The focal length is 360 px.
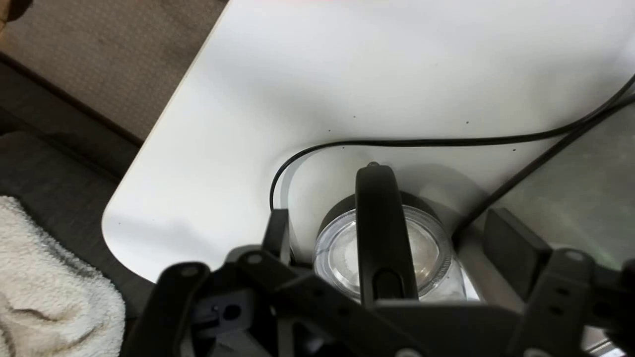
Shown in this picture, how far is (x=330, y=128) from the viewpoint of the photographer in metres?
0.37

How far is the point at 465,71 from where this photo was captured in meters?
0.33

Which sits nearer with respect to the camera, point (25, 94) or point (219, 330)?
point (219, 330)

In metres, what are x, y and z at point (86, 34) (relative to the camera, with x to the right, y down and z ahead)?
(-0.723, -0.454, 1.124)

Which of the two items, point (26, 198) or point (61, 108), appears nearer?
point (26, 198)

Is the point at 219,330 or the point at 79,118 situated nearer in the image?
the point at 219,330

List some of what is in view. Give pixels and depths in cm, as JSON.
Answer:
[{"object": "handle", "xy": [381, 232], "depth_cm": 25.3}]

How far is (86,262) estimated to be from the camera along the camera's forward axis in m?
0.92

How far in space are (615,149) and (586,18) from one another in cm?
11.3

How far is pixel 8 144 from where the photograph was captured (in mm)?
869

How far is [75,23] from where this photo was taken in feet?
3.63

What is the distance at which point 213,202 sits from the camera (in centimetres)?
42.3

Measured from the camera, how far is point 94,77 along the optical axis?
1.19 meters

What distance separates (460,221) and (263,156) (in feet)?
0.78

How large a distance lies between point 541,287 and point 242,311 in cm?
8.6

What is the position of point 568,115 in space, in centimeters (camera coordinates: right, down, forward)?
(23.9, -6.4, 35.0)

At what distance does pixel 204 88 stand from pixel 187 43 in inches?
35.69

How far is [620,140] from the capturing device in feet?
0.99
